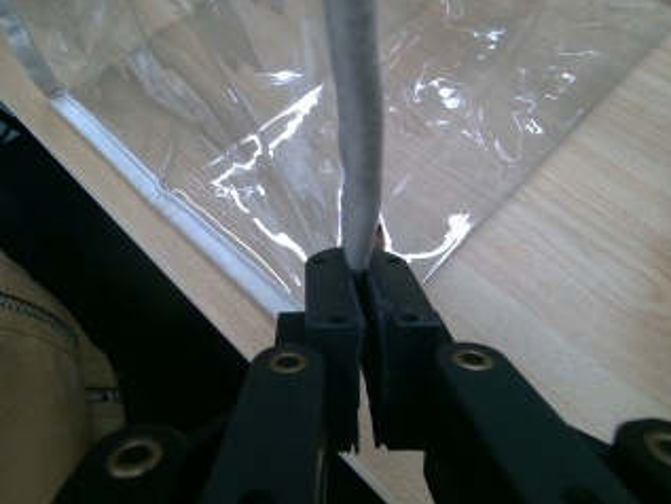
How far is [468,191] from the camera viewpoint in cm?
19.1

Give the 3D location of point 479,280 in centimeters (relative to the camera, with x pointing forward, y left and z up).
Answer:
(17.5, -5.3, -1.1)

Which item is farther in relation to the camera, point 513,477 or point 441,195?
point 441,195

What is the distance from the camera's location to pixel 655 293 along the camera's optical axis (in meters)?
0.169

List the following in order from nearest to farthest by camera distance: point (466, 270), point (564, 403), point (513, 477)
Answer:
point (513, 477) < point (564, 403) < point (466, 270)

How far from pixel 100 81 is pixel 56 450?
177 millimetres

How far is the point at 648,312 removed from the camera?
6.55 inches

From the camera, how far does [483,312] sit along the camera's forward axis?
0.170 metres

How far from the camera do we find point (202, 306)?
176mm

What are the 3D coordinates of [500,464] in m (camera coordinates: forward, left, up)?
(0.051, -0.018, -0.023)

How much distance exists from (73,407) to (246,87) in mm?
162

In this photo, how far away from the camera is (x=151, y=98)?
225 millimetres

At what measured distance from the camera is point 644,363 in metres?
0.159

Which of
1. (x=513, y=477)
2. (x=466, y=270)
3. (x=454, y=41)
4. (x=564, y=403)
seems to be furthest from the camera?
(x=454, y=41)

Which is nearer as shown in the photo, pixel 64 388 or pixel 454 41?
pixel 64 388

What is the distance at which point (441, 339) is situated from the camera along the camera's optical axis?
0.253ft

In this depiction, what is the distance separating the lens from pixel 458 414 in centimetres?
6.2

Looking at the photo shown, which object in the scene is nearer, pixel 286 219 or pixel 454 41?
pixel 286 219

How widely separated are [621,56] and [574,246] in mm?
105

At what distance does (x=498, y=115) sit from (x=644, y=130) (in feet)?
0.194

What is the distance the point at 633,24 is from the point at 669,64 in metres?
0.028

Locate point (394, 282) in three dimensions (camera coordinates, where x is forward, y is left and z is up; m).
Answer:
(0.092, -0.012, -0.006)

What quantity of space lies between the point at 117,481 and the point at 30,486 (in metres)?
0.140
